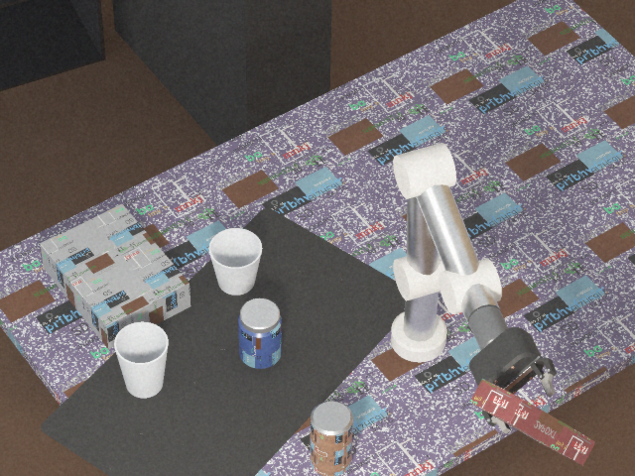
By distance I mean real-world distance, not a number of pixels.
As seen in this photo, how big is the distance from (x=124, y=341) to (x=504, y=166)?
799mm

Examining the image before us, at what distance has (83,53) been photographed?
5277 mm

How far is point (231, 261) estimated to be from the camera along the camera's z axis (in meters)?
3.80

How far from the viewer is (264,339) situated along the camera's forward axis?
3.60 metres

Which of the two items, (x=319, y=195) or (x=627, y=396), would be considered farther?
(x=627, y=396)

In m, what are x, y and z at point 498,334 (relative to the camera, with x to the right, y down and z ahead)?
(0.271, 0.145, 3.337)

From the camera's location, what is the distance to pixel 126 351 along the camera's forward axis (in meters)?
3.62

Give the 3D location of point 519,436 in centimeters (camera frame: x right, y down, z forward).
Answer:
(41.4, 40.8, 458.2)

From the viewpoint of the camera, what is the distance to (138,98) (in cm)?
519.5

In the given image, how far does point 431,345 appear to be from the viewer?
12.013 ft

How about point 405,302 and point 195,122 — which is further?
point 195,122

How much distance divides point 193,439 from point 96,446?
155 mm

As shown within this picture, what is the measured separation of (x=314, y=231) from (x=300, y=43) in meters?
1.03

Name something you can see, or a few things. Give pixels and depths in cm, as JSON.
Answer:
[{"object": "box", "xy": [532, 421], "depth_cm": 317.6}]

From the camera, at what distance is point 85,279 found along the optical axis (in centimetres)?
370.7

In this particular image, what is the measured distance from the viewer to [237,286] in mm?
3745

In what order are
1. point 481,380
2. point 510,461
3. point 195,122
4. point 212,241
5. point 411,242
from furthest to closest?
point 195,122, point 510,461, point 212,241, point 411,242, point 481,380

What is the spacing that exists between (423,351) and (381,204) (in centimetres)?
35.4
